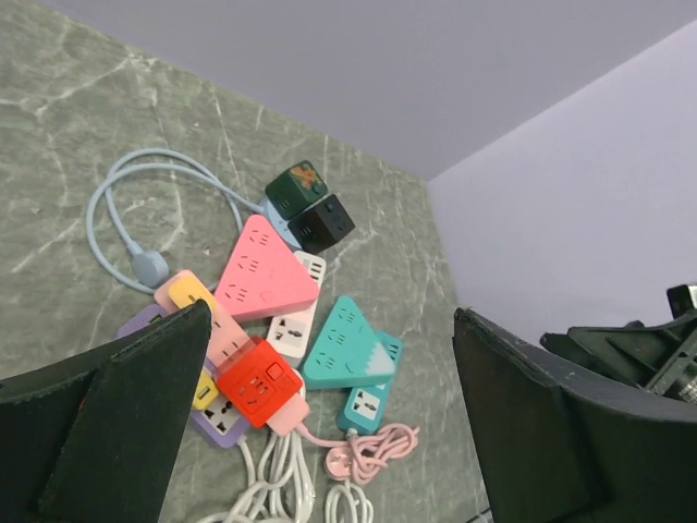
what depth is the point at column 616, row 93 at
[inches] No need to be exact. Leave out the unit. 32
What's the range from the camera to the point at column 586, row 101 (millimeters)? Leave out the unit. 838
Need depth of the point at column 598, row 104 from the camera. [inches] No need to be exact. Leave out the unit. 32
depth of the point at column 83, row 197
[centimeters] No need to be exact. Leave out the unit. 44
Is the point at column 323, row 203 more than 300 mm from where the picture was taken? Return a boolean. true
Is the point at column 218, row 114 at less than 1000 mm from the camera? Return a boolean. true
